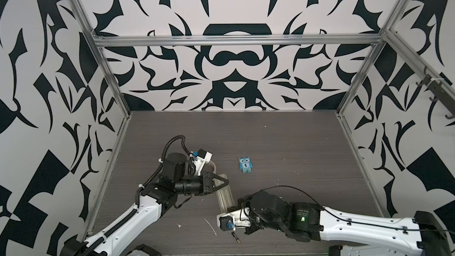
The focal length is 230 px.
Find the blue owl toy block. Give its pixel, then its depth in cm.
(245, 163), 100.4 cm
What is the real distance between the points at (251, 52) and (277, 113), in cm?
38.8
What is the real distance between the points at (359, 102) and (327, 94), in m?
0.15
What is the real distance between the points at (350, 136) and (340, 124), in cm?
7.8
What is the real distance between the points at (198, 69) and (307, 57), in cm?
50.2
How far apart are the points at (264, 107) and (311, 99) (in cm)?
25.4
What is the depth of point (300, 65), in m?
1.07
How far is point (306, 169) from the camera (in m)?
1.03
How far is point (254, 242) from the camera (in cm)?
81.6
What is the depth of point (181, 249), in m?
0.81
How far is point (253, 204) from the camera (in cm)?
54.4
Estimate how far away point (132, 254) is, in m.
0.61
